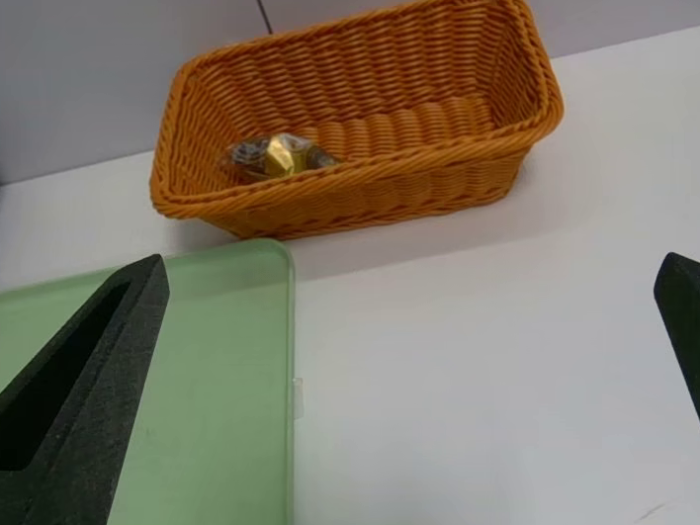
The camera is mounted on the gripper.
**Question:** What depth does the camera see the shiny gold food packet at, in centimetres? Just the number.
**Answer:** 52.0

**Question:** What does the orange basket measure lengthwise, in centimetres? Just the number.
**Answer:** 29.2

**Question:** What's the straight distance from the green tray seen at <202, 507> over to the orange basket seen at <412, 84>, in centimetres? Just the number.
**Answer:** 38.4

